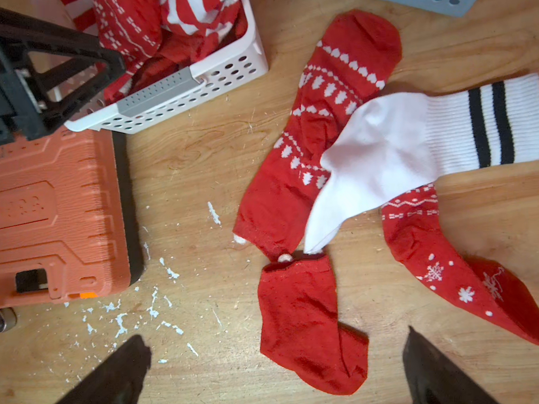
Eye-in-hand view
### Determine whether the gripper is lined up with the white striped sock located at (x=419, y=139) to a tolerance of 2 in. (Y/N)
N

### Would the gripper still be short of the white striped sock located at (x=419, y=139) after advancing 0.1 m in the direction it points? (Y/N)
Y

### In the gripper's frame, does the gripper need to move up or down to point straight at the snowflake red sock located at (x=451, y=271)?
To aim directly at the snowflake red sock located at (x=451, y=271), the end effector must shift, in its own frame, down.

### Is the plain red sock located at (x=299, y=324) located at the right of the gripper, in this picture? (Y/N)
Y

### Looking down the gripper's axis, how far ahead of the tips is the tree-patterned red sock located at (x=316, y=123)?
Looks like 21 cm.

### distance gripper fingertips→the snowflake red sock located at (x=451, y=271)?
Around 19 cm to the snowflake red sock located at (x=451, y=271).

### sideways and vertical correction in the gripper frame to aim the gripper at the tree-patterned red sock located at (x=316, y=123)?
Aligning the claw with the tree-patterned red sock located at (x=316, y=123) in gripper coordinates takes 4 cm to the right and 3 cm up.

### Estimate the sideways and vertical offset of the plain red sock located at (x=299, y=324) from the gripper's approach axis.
The sideways and vertical offset from the gripper's axis to the plain red sock located at (x=299, y=324) is 2 cm to the right and 15 cm down.

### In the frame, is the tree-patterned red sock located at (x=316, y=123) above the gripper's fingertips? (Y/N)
Y.

